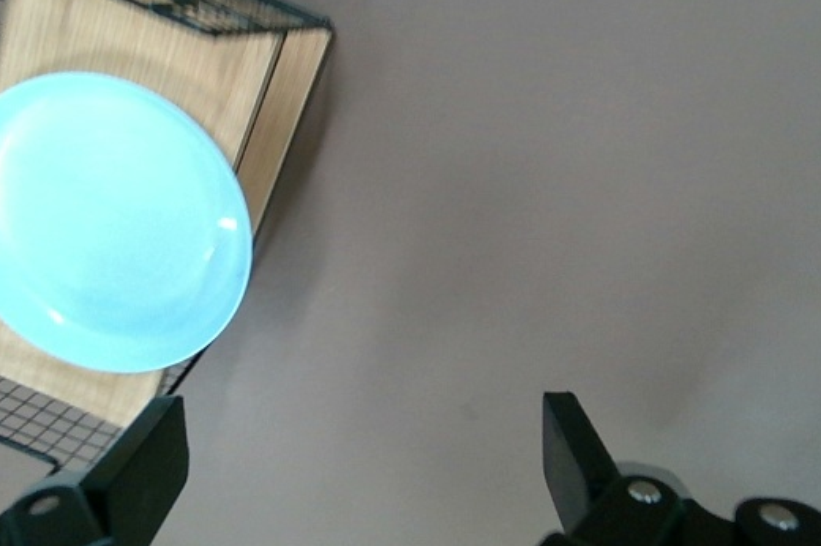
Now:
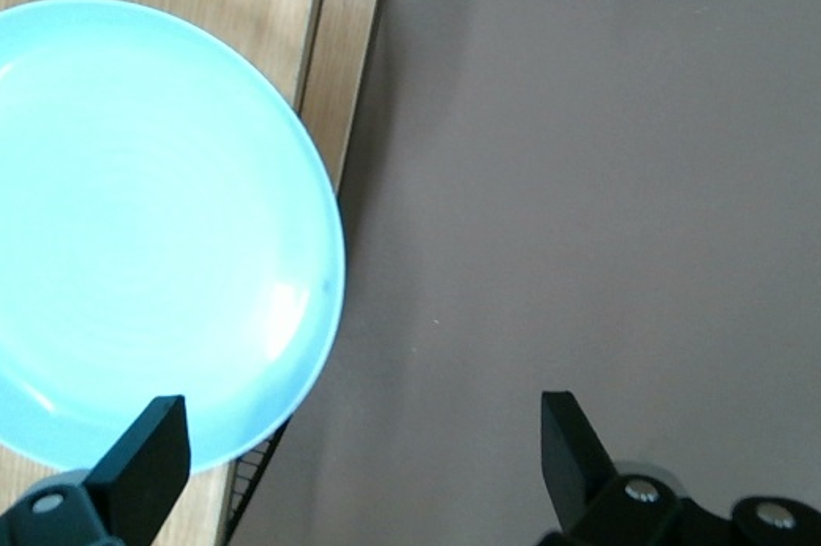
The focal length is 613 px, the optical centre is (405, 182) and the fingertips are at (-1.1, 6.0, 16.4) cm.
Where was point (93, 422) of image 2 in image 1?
[83, 329]
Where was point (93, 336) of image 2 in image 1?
[87, 276]
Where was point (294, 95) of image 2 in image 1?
[237, 150]
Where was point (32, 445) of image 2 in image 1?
[35, 335]
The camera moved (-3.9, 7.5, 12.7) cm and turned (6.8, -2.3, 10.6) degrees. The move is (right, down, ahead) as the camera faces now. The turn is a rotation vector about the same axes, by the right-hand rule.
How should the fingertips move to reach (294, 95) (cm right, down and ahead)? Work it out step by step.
In image 1: (237, 150)
Lens distortion: small
Corrected for the turn = (237, 150) rotated by (-6.8, 2.3, -10.6) degrees = (266, 251)
Shift in y = 251 - 95 = 156 px
Pixels from centre = 251 - 182 = 69 px
Depth = (focal length * move down - pixels from centre * move ahead) / shift = (613 * 7.5 - 69 * 12.7) / 156 = (4597.5 - 876.3) / 156 = 3721.2 / 156 = 23.9 cm
Right of the camera = (x - centre x) * depth / focal length = (294 - 405) * 23.9 / 613 = -4.3 cm
Down from the camera = (y - centre y) * depth / focal length = (95 - 182) * 23.9 / 613 = -3.4 cm
Offset = (right, down, depth) - fingertips = (-4.3, -3.4, 23.9) - (-1.1, 6.0, 16.4) = (-3.2, -9.4, 7.5) cm
Between the fingers? no
